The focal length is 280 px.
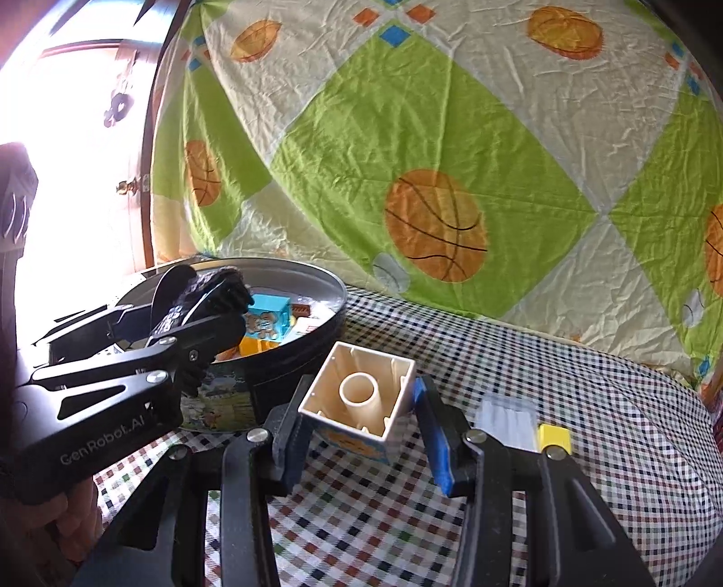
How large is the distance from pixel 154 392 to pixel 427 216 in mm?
376

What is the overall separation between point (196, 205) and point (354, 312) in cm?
45.4

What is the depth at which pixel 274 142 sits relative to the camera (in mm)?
409

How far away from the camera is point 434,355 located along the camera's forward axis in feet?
1.04

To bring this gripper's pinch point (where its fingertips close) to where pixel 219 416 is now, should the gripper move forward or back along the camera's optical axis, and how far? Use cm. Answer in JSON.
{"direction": "forward", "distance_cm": 4.4}

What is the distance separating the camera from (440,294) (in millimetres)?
426

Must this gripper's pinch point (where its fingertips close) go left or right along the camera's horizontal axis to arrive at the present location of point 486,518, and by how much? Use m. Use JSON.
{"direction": "right", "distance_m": 0.025}

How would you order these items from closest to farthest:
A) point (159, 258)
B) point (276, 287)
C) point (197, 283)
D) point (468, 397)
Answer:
point (197, 283) → point (468, 397) → point (276, 287) → point (159, 258)

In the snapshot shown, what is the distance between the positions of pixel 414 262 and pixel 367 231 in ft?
0.28

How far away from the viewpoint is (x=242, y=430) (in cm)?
18.7

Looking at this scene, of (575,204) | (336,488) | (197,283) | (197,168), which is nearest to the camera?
(197,283)

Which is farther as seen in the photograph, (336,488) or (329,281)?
(329,281)

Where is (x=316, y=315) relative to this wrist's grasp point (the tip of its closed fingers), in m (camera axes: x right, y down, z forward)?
(-0.062, -0.030, 0.225)

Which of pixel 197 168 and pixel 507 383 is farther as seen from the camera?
pixel 197 168

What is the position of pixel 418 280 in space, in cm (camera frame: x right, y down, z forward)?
(8.5, -4.7, 43.0)

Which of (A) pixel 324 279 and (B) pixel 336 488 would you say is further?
(A) pixel 324 279

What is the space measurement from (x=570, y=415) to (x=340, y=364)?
0.28m

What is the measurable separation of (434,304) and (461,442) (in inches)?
15.02

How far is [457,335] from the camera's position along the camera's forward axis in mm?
358

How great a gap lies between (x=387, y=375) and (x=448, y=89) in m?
0.39

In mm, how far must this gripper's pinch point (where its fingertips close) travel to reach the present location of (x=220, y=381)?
102

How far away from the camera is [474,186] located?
32.5cm

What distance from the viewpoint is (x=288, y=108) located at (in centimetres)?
37.0

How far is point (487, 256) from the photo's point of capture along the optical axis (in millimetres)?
360

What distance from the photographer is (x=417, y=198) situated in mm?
364

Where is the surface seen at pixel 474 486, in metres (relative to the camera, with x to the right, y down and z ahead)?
(0.028, 0.045, 0.057)

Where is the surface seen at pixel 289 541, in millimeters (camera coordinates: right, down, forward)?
(-43, 134, 115)
